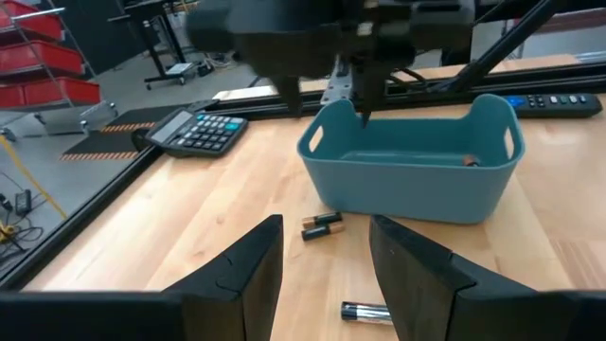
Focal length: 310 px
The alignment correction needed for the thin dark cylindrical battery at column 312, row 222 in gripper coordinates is 0.3 centimetres to the left and 10.8 centimetres down.
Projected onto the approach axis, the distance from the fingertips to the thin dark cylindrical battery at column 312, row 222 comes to 19.9 centimetres.
